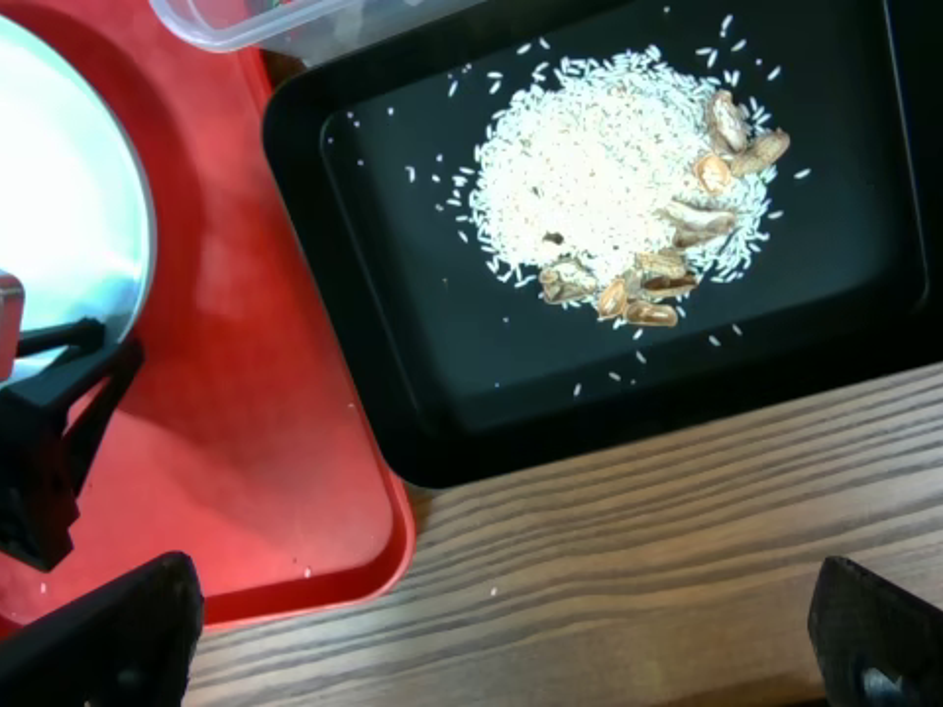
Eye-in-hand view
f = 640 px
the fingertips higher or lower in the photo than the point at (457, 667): higher
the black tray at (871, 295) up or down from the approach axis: down
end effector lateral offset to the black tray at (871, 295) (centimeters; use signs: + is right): +16.5
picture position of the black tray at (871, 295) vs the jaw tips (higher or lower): higher
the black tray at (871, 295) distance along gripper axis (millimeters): 202
